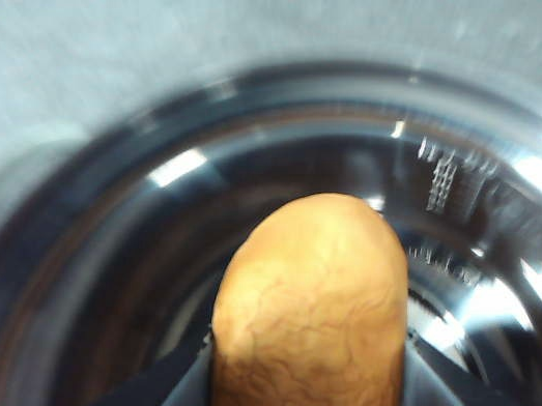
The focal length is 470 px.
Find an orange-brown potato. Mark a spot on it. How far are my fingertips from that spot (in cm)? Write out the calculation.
Where the fingertips would meet: pixel (312, 337), depth ≈ 13.4 cm
Orange-brown potato: pixel (310, 347), depth ≈ 10.2 cm
Ahead = object depth − fingertip depth = 10.2 − 13.4 = -3.2 cm
Right of the fingertips ≈ 0.0 cm
Down from the fingertips ≈ -0.4 cm
Straight-line distance = √(ahead² + right² + down²) = √((-3.2)² + 0.0² + (-0.4)²) = 3.2 cm
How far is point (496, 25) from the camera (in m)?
0.299
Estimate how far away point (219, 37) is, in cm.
33.3
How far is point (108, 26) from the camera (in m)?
0.353
